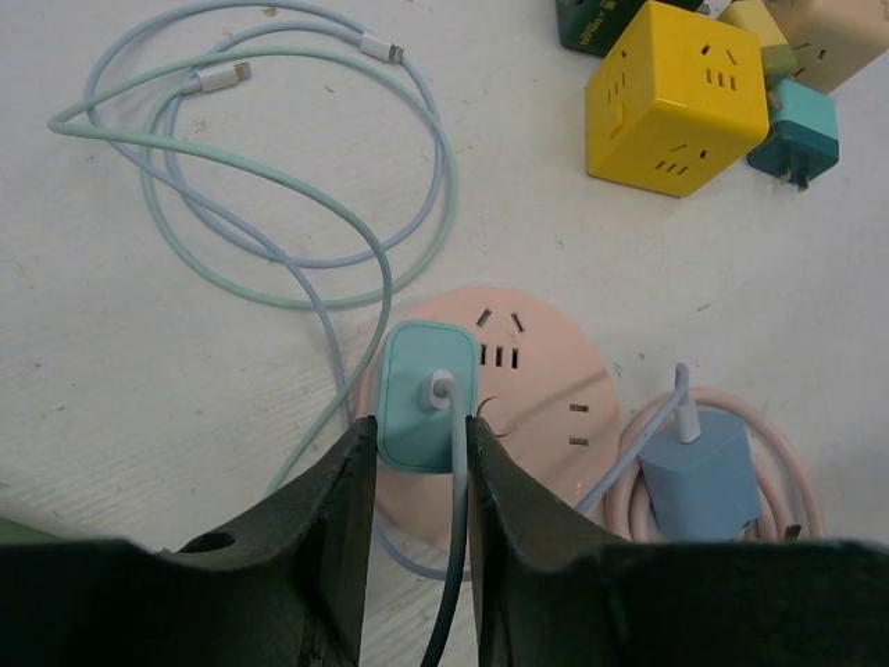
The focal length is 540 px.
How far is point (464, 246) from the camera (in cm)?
24.6
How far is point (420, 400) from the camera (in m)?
0.146
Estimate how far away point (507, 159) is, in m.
0.265
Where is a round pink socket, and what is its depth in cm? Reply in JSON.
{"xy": [547, 399], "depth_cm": 20.6}
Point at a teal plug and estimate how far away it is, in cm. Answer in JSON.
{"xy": [800, 146], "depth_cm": 28.9}
